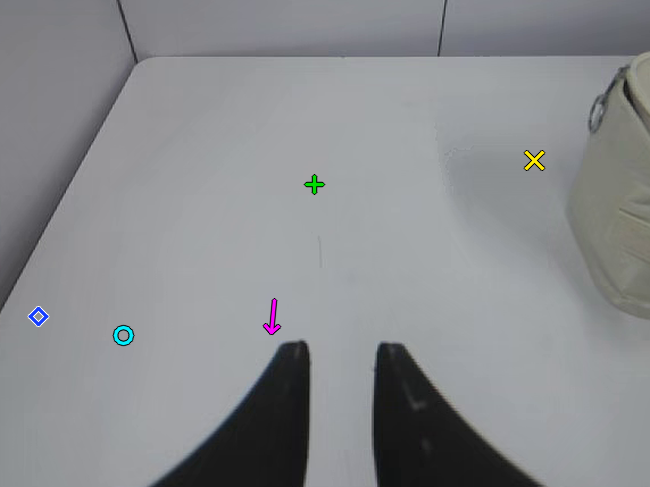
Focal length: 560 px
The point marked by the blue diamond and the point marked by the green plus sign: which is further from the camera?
The point marked by the green plus sign.

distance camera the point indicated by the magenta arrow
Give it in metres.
0.410 meters.

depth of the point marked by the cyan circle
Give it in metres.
0.412 meters.

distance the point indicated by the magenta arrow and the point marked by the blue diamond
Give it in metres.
0.177 meters.

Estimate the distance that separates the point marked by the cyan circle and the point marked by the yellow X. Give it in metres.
0.397 meters.

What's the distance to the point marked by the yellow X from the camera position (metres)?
0.535 meters.

